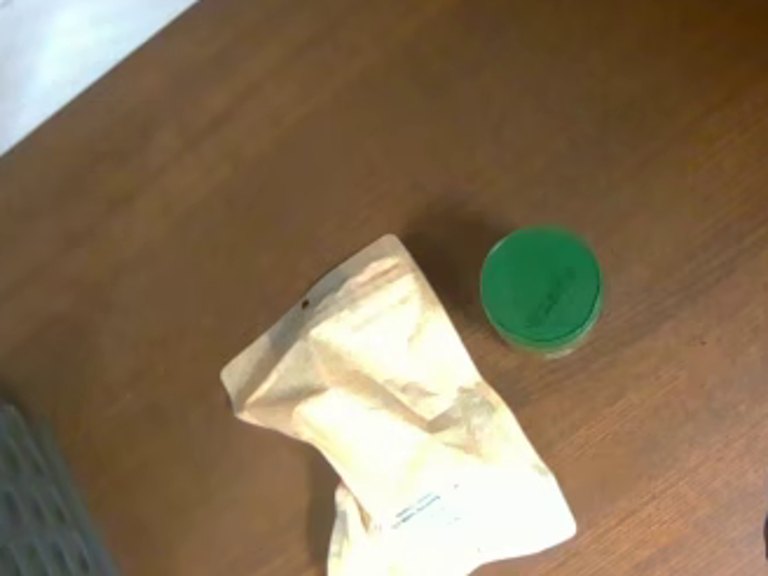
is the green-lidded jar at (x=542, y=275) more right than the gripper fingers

Yes

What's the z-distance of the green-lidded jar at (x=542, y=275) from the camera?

41.6 cm

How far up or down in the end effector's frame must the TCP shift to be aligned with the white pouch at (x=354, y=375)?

21.3 cm down

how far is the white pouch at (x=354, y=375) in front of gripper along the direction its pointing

31.6 cm

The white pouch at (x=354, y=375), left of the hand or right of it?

Left

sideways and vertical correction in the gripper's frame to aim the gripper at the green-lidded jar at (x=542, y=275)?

8.5 cm right; 13.0 cm down

